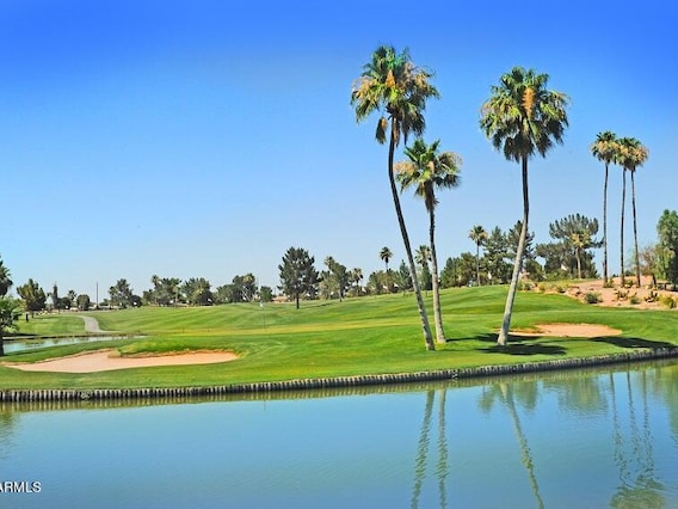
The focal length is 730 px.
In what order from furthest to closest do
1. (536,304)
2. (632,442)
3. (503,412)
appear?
(536,304)
(503,412)
(632,442)

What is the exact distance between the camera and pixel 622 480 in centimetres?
1614

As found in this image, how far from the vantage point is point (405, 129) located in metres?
43.6

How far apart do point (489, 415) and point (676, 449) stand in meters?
7.40

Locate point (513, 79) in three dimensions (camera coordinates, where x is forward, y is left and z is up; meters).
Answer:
(44.44, -10.65, 10.65)

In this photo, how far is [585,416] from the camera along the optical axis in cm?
2456

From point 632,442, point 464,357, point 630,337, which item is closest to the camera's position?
point 632,442

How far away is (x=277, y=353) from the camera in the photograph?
44.1m

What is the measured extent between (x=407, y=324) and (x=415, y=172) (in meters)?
14.9

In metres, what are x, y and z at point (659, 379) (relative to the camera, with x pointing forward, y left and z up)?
(34.19, -15.02, -5.85)

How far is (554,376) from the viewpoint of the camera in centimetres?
3616

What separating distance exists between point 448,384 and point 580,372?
8312 mm

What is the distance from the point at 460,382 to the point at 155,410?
1409 cm

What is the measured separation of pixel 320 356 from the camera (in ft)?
139

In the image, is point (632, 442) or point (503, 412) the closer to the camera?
point (632, 442)

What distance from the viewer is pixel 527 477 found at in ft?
55.4

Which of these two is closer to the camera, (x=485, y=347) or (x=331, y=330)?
(x=485, y=347)

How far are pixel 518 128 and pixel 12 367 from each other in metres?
34.0

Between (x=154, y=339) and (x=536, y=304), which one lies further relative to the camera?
(x=536, y=304)

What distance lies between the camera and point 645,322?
180 feet

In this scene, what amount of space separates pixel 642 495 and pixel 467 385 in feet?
61.6

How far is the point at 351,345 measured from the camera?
45.1 metres

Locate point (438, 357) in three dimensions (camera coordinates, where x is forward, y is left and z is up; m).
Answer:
(40.75, -5.57, -5.77)
